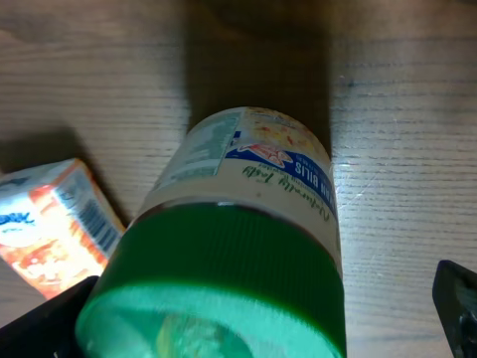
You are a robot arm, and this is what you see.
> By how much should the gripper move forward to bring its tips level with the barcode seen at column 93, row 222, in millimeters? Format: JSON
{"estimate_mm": 58}
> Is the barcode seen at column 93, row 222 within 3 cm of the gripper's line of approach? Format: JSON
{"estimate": false}
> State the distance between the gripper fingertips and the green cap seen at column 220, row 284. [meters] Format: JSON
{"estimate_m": 0.037}
